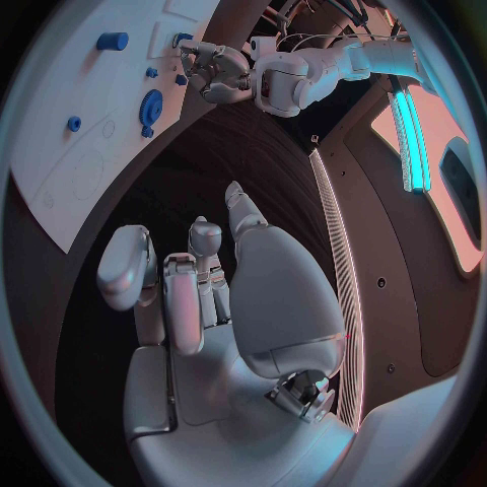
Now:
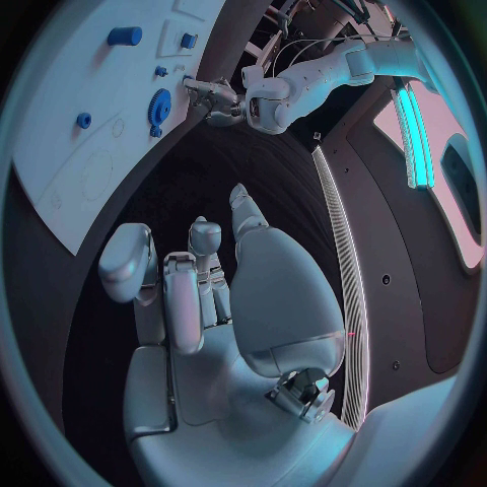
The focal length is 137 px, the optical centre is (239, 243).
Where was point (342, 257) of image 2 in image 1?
[338, 261]
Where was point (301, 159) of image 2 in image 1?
[298, 161]
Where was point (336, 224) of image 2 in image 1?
[332, 227]
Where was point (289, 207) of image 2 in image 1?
[285, 209]
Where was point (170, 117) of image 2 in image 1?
[163, 117]
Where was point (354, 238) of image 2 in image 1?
[350, 242]
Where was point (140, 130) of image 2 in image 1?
[131, 131]
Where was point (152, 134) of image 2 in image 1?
[144, 134]
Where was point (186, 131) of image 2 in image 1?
[180, 131]
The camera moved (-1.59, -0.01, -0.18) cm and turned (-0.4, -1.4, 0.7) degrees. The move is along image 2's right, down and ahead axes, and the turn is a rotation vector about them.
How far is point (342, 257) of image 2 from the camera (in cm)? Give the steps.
Same point in image 1: (338, 261)
Lens distortion: too large to triangulate
Estimated depth ≈ 132.4 cm
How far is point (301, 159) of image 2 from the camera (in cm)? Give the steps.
Same point in image 1: (298, 161)
Lens distortion: too large to triangulate
Estimated depth ≈ 203.5 cm
